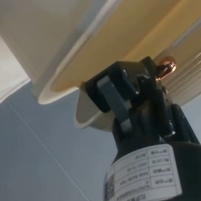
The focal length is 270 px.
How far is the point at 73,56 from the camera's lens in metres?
0.287

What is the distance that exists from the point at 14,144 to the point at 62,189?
32.8cm

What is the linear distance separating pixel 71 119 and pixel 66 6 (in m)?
1.075

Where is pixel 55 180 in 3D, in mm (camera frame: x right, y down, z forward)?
(-222, 392, 1321)

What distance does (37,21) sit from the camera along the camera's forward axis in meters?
0.296

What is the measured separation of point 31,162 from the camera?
1.339m

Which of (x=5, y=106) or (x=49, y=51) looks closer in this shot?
(x=49, y=51)

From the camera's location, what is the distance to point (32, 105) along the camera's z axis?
134.2 centimetres

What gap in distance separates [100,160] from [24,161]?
14.83 inches

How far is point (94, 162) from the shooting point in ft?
4.260

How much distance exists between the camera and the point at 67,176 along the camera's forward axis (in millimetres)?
1314

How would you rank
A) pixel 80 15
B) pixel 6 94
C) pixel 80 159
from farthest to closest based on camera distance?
1. pixel 80 159
2. pixel 6 94
3. pixel 80 15

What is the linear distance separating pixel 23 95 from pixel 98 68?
3.121 ft

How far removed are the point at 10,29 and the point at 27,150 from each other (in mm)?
1093

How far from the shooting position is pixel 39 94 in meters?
0.327

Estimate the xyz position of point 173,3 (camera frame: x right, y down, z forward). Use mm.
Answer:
(119, -157, 436)

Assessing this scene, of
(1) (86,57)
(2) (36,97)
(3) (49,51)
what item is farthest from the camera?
(1) (86,57)

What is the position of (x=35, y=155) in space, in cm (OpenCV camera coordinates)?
(-32.2, 27.3, 133.7)

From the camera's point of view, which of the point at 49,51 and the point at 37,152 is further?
the point at 37,152

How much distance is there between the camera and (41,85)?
0.316 m

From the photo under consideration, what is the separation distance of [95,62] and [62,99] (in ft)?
2.823

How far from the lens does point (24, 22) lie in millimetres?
311

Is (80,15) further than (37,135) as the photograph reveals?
No
